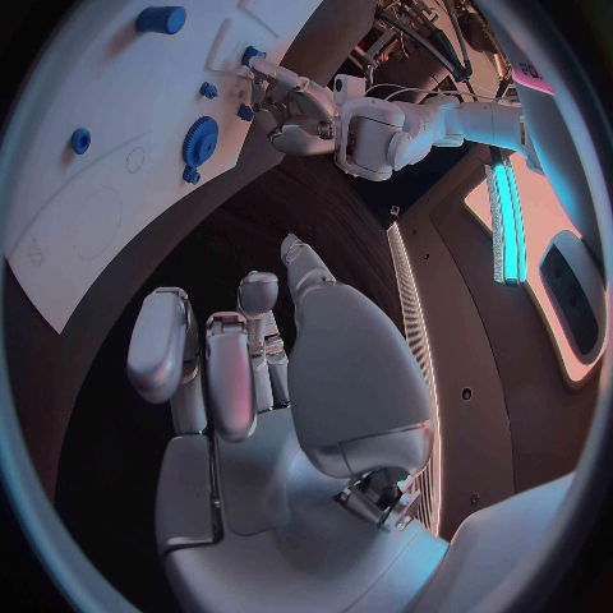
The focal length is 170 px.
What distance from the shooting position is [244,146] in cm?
32.3

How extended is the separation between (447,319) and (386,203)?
2.187 meters

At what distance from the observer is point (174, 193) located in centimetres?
19.7

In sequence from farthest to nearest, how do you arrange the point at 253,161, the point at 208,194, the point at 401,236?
the point at 401,236, the point at 253,161, the point at 208,194

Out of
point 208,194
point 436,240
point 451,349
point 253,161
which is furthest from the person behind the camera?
point 436,240

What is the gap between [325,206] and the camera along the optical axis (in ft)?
5.159

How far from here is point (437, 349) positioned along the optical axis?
131.9 centimetres

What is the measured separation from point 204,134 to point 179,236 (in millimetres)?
198

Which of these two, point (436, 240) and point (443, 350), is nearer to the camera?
point (443, 350)

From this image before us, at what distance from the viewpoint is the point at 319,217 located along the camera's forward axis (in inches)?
55.44

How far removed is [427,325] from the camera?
1.525m

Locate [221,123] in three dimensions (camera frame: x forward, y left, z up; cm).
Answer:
(19.5, 12.4, 22.9)

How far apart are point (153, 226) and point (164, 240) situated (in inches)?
2.07

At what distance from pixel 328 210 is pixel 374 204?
1.781m

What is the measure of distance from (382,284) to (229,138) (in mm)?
1837

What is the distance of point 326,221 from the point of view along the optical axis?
1459 mm

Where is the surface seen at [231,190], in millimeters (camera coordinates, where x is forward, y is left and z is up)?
(426, 196, 262)

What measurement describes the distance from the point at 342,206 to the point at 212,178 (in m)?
1.929

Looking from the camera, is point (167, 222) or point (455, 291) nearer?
point (167, 222)

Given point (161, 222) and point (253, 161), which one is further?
point (253, 161)

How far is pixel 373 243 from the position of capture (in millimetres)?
2110

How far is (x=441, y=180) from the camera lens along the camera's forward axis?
204.9cm

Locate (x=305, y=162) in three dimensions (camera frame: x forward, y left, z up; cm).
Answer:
(175.6, -5.7, 134.3)
